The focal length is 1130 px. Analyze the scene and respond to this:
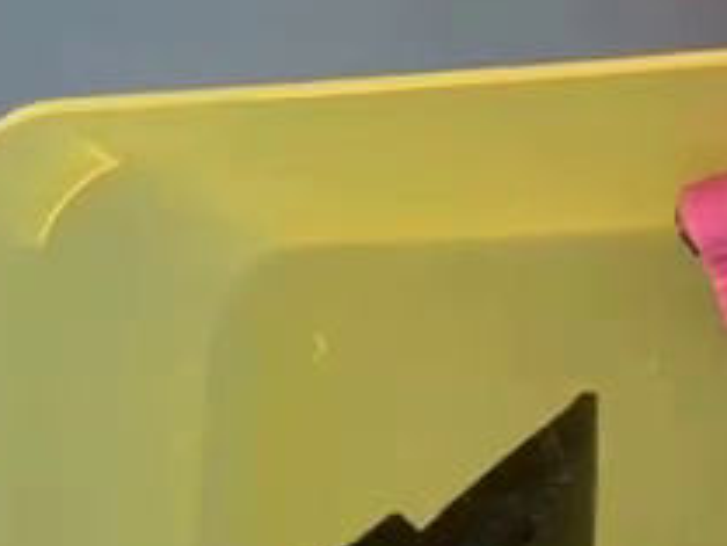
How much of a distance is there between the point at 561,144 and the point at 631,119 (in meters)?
0.014

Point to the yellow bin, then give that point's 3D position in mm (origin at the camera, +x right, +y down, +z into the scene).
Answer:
[133,293], at (-38, 3, 209)

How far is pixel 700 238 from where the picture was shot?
17.2 cm

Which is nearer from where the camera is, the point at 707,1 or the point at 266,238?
the point at 707,1

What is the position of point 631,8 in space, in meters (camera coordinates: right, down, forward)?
(0.051, -0.051, 0.209)

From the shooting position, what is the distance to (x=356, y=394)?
0.215m

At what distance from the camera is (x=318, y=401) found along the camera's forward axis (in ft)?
0.713

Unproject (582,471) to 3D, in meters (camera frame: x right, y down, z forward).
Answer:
(0.017, 0.016, 0.089)

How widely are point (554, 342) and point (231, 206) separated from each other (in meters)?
0.062

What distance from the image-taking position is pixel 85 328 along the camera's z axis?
0.651 ft

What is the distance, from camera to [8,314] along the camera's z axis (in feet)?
0.605

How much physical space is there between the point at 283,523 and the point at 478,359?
0.046 metres

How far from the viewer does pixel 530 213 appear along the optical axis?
0.198 m

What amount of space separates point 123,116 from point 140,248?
0.038m

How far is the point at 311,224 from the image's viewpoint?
0.705 feet

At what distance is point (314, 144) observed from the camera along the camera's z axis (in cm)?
17.8

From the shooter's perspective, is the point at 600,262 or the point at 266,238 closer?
the point at 600,262
